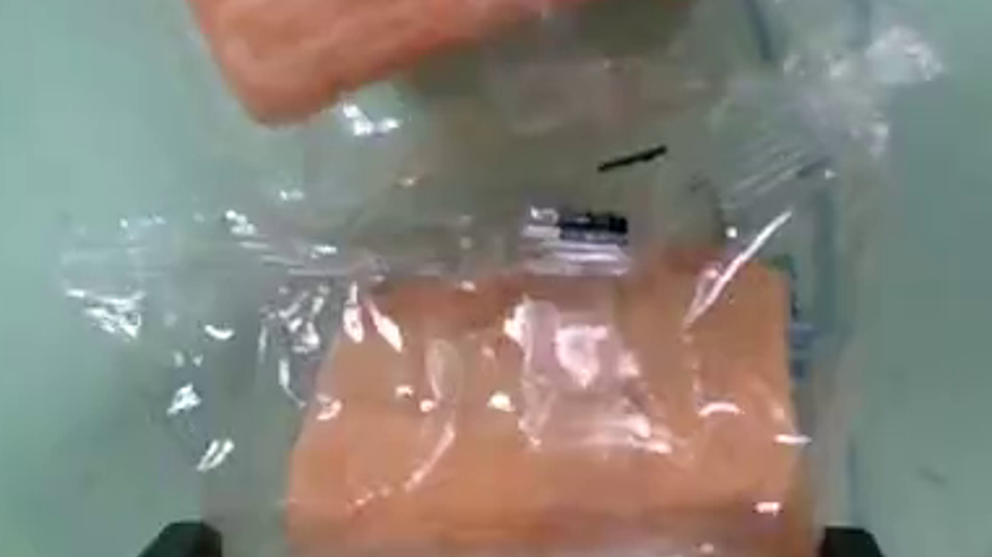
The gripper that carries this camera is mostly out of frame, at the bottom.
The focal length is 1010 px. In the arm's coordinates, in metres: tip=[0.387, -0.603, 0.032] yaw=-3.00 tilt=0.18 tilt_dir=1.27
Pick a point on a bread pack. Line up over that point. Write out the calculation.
Bread pack: at (553, 540)
Where the gripper would land: (526, 542)
Gap right in the image ≈ 0.008 m
Gap up in the image ≈ 0.020 m
Image right, in the arm's axes = (cos(yaw), sin(yaw)) = (cos(-3.00), sin(-3.00)) = (-0.990, -0.141)
Image up, in the arm's axes = (-sin(yaw), cos(yaw)) = (0.141, -0.990)
Move = gap right * image right + gap up * image up = 0.008 * (-0.990, -0.141) + 0.020 * (0.141, -0.990) = (-0.005, -0.021) m
New position = tip + move = (0.387, -0.603) + (-0.005, -0.021) = (0.382, -0.624) m
Length of the move = sqrt((-0.005)^2 + (-0.021)^2) = 0.022 m
Lined up to begin with (within 0.02 m)? 0.022 >= 0.02, so no
